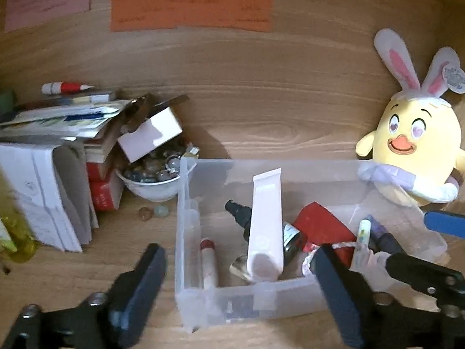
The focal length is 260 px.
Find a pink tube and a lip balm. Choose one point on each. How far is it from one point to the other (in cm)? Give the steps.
Pink tube: at (264, 221), depth ≈ 24.6 cm
Lip balm: at (209, 262), depth ≈ 23.9 cm
Gap in the image plane ≈ 6.7 cm
Depth gap = 24.6 - 23.9 = 0.7 cm
Total distance = sqrt(gap in the image plane^2 + depth gap^2) = sqrt(6.7^2 + 0.7^2) = 6.7 cm
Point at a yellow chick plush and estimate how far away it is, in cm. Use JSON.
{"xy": [418, 150], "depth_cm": 29.0}
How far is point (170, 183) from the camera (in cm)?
28.3
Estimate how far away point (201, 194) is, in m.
0.30
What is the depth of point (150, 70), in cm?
30.0
